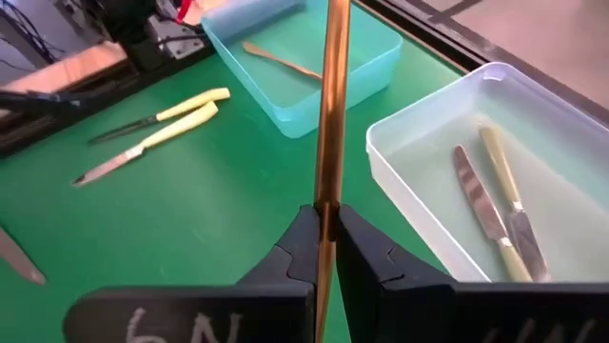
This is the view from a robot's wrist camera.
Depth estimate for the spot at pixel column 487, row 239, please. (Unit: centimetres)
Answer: It's about 31.6 cm away.
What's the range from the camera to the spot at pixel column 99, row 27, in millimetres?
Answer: 411 mm from the camera.
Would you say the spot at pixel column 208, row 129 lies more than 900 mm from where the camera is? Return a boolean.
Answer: False
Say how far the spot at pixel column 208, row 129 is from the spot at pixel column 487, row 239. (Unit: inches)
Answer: approx 14.2 in
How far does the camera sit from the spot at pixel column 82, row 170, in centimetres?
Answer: The depth is 41.3 cm.
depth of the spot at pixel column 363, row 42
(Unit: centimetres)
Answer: Approximately 44.4 cm.
